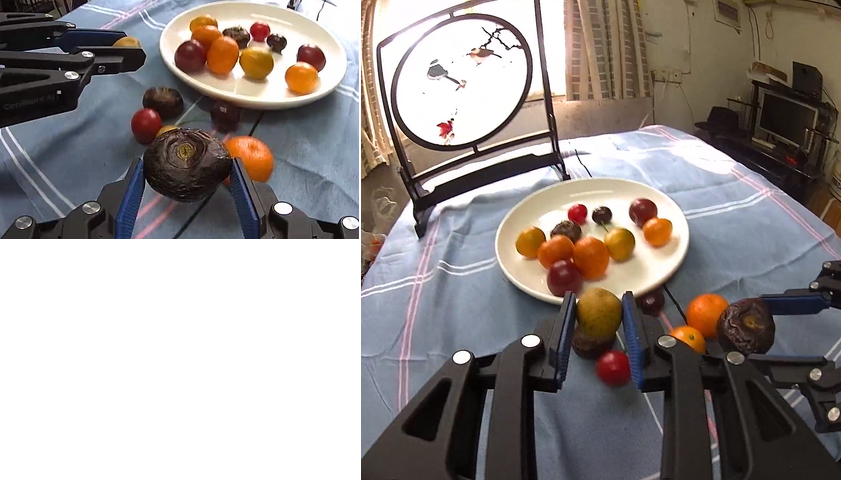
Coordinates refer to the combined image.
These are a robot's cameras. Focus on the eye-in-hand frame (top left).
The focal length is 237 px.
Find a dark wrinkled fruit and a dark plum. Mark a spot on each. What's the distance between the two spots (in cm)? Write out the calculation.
Dark wrinkled fruit: at (187, 169), depth ≈ 11.2 cm
Dark plum: at (225, 114), depth ≈ 22.1 cm
Offset in the image plane ≈ 4.2 cm
Depth offset = 22.1 − 11.2 = 10.9 cm
Distance = √(offset in the image plane² + depth offset²) = √(4.2² + 10.9²) = 11.7 cm
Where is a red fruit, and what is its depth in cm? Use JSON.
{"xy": [146, 125], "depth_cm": 21.8}
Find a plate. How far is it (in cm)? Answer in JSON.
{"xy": [333, 76], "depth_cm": 24.5}
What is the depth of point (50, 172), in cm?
20.0
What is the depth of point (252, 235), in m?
0.072
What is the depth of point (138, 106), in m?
0.261
